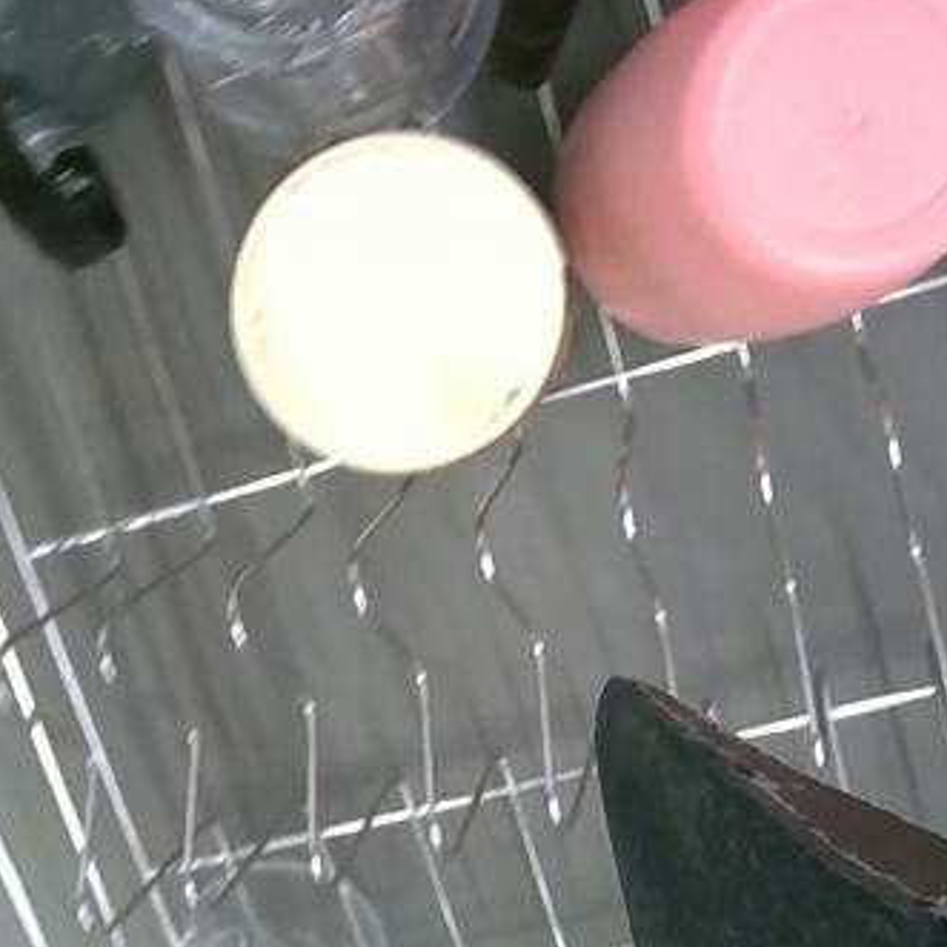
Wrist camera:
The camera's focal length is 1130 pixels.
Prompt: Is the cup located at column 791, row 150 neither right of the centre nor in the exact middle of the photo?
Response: No

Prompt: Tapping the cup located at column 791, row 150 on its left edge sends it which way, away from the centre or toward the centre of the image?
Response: Away from the centre

